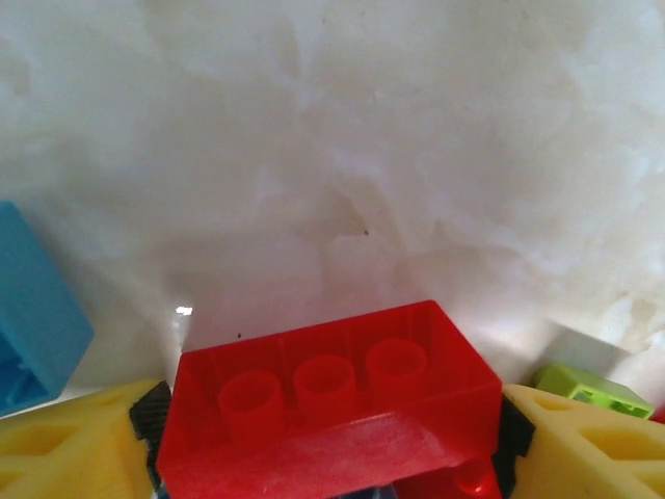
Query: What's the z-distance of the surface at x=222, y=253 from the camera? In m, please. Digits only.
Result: 0.089
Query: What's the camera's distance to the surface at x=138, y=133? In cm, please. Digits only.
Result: 7.7
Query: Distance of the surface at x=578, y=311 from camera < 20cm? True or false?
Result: True.
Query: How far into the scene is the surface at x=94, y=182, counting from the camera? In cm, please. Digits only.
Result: 7.9
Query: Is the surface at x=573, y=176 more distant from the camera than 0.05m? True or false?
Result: True.
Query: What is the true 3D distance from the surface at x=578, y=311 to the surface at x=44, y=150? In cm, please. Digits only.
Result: 13.4
